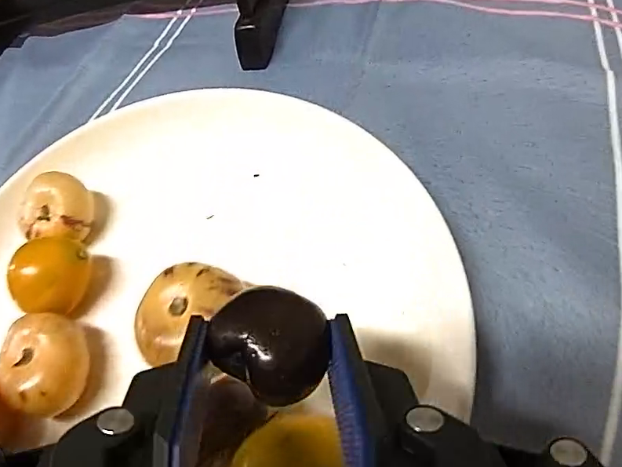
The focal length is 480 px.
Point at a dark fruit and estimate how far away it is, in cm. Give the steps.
Location: (267, 337)
Opposite edges: (226, 303), (322, 379)
Size in pixels = sqrt((322 - 226)**2 + (379 - 303)**2) = 122 px
Actual size ~ 3.0 cm
Distance from the camera = focal length * actual size / size in pixels = 480 * 3.0 / 122 = 11.8 cm
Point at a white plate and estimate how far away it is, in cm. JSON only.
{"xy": [259, 185], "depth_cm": 22.4}
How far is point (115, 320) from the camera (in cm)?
20.7
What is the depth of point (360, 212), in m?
0.187
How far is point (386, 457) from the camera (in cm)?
7.2
